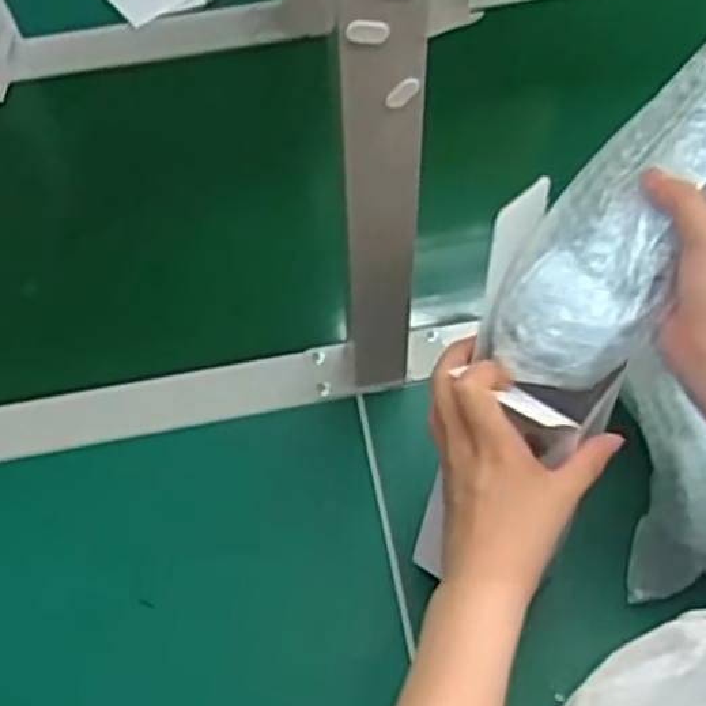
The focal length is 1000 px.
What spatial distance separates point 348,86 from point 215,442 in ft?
1.131

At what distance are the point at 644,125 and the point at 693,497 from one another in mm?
208

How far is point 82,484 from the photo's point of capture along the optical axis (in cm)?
70.6

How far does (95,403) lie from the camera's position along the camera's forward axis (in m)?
0.712

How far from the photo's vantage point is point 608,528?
644 mm

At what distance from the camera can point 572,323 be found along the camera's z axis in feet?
1.639

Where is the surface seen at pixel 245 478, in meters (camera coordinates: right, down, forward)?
(-0.076, 0.088, 0.713)

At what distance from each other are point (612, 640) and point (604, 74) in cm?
54.1

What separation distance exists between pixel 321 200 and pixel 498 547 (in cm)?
54.4

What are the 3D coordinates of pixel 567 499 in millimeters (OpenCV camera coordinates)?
(107, 73, 500)

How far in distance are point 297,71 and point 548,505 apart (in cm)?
52.8

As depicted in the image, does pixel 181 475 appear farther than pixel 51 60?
No

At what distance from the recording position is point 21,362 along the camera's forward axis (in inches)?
32.81

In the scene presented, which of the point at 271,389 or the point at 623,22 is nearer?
the point at 271,389

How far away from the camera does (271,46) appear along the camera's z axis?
34.08 inches

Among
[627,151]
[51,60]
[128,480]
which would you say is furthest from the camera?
[51,60]

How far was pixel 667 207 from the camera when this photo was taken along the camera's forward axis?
0.500 meters

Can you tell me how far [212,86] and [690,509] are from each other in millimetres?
557

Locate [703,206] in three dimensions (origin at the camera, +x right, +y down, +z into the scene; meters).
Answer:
(0.173, -0.073, 0.492)

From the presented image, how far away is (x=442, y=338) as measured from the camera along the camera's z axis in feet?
2.400

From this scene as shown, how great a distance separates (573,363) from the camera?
0.502m

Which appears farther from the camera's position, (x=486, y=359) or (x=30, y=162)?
(x=30, y=162)

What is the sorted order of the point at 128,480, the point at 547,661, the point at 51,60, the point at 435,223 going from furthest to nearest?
the point at 435,223 > the point at 51,60 > the point at 128,480 > the point at 547,661
